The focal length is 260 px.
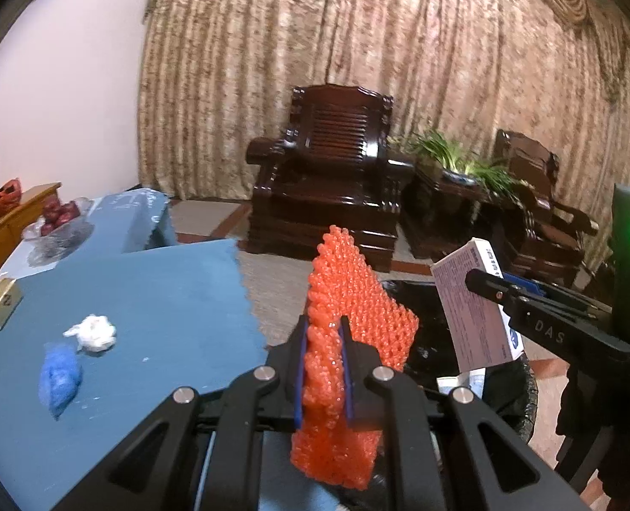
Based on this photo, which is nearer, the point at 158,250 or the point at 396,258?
the point at 158,250

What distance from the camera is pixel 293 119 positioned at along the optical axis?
164.5 centimetres

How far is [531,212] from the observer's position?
3.984 feet

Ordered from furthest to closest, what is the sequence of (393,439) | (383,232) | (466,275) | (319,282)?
1. (383,232)
2. (466,275)
3. (319,282)
4. (393,439)

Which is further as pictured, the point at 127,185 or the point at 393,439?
the point at 127,185

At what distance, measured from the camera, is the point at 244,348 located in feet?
1.079

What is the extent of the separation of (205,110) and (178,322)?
7.010 ft

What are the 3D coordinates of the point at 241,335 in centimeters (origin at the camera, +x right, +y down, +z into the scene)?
(-10.4, 11.3, 34.8)

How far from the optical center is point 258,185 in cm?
134.2

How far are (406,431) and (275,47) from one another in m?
2.250

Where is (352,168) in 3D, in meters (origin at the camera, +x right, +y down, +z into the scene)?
(0.252, -0.597, 1.714)

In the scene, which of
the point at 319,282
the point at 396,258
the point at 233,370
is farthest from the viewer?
the point at 396,258

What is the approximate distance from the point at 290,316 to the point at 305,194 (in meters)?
0.634

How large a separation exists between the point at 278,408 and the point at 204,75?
2.442 m

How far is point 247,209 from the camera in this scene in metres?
2.042

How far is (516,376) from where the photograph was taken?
249 mm

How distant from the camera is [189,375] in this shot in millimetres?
277

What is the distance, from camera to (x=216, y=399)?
6.9cm

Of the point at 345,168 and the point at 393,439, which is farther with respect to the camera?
the point at 345,168

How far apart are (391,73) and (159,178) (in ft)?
7.370

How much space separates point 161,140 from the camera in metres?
1.975

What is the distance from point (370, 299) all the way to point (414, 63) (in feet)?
6.976

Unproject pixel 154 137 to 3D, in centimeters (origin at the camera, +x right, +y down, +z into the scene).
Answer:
(-152.6, -112.9, 196.0)
